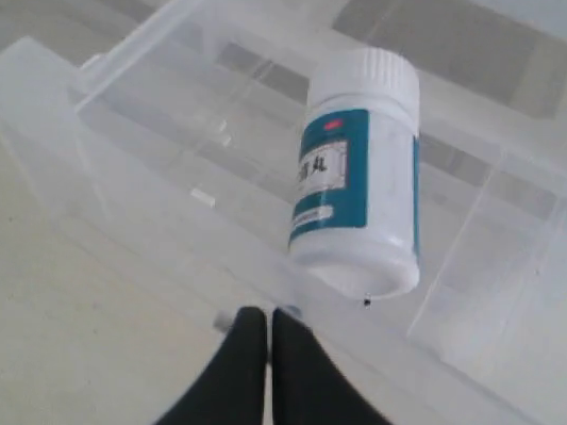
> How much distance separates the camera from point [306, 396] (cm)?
I'd say 8.1 cm.
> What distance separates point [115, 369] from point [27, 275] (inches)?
Straight line: 3.2 in.
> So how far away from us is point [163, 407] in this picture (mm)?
Estimated at 287 mm.
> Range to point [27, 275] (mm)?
That's 314 mm.
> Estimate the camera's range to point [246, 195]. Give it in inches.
Point [246, 195] sits about 13.5 in away.
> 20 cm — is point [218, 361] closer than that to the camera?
Yes.
